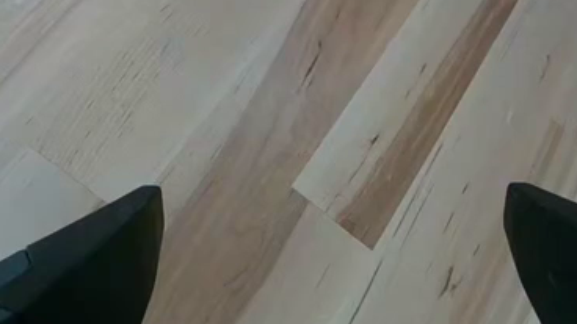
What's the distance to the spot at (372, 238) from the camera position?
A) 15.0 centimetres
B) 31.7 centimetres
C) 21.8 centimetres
C
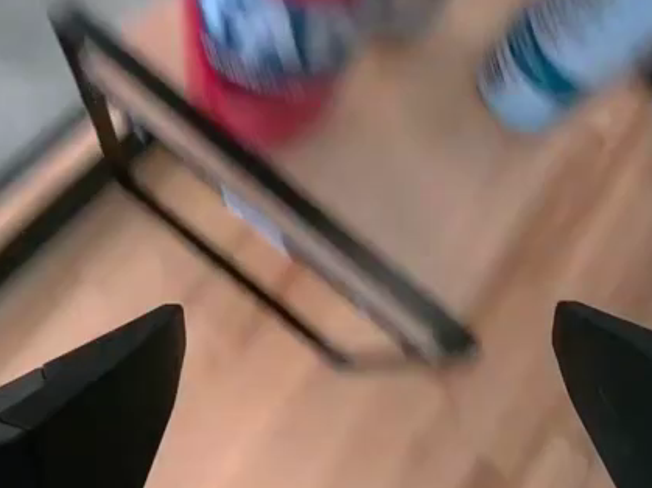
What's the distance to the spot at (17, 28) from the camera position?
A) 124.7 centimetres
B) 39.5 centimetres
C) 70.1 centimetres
A
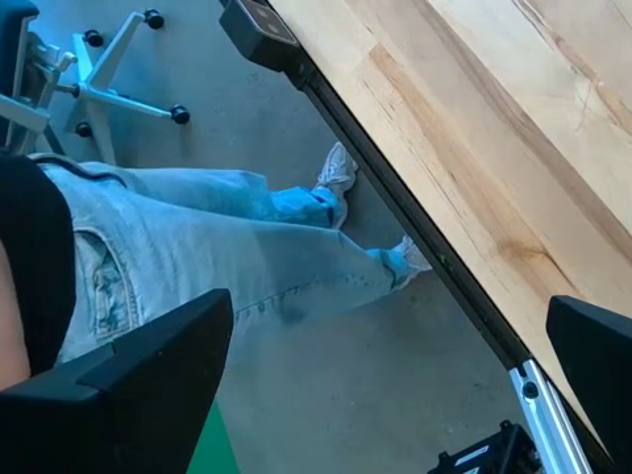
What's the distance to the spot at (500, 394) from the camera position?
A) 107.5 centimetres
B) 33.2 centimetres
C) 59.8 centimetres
A
